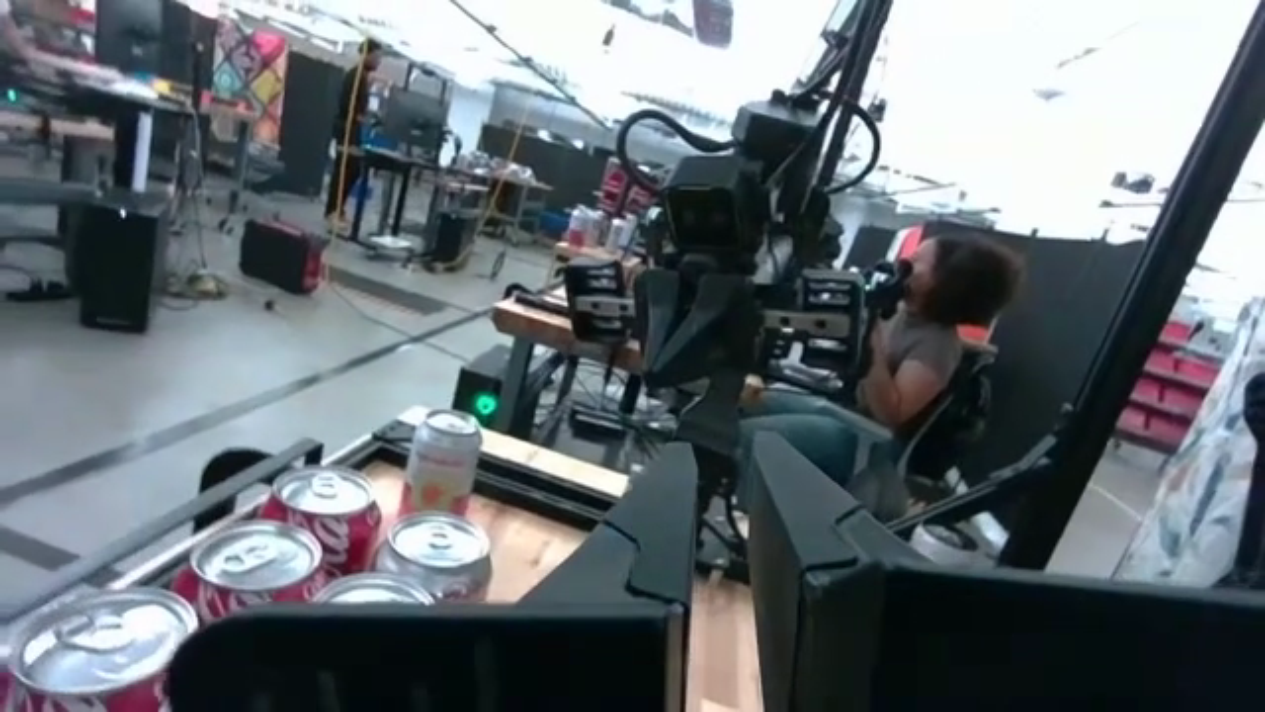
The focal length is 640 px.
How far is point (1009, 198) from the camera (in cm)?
460.8
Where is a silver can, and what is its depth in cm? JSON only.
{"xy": [437, 550], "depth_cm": 34.7}
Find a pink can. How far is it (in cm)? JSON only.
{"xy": [257, 562], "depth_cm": 29.7}
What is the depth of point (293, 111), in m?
5.112
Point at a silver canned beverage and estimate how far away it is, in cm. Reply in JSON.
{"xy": [441, 471], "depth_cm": 60.7}
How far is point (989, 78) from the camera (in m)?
4.352
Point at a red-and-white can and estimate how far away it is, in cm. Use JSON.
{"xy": [323, 501], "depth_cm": 35.7}
